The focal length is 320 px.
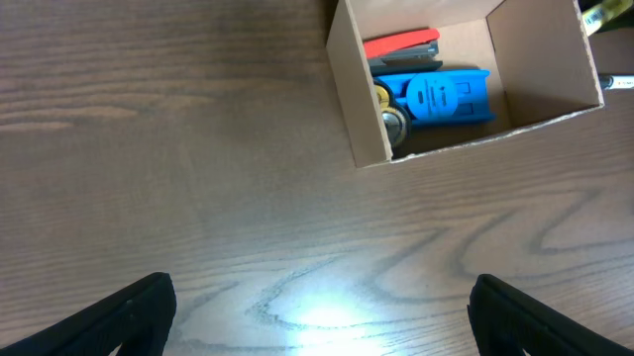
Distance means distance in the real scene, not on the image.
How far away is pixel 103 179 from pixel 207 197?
0.321 ft

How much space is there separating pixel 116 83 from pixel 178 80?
0.058 meters

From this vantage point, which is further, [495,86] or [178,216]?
[495,86]

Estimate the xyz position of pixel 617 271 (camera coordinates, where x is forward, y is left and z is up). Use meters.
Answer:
(0.361, -0.338, -0.105)

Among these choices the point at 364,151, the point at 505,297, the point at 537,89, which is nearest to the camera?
the point at 505,297

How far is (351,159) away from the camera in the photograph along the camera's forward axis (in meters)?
0.331

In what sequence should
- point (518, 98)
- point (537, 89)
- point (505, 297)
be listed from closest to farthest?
point (505, 297)
point (537, 89)
point (518, 98)

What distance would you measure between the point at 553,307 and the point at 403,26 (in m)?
0.344

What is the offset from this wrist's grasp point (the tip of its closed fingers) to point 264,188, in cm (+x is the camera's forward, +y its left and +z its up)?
(22.4, 5.3, 2.4)

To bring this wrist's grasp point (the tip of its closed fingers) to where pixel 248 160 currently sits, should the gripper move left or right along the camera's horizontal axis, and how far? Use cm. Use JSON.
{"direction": "left", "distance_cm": 7.0}

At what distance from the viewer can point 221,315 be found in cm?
30.8

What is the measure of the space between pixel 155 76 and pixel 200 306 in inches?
8.95

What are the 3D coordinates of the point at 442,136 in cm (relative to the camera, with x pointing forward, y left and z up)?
(34.2, -13.1, 4.4)

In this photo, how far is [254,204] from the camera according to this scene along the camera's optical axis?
1.041ft

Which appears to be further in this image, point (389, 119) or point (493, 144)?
point (493, 144)

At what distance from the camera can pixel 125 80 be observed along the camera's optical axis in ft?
1.014

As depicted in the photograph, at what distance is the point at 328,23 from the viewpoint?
13.23 inches

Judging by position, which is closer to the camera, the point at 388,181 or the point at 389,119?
the point at 389,119

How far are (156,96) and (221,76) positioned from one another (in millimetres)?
66

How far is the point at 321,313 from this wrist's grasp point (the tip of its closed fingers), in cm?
24.6

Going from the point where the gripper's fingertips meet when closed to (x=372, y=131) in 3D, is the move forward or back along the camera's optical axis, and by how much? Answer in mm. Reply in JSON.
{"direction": "forward", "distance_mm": 151}

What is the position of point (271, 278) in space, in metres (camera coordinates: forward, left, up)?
(0.316, 0.047, -0.098)

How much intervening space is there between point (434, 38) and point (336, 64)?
10.8 centimetres

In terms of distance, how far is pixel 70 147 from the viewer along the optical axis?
30.0 centimetres

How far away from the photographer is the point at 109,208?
0.989 feet

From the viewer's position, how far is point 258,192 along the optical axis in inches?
12.53

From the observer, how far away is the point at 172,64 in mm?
315
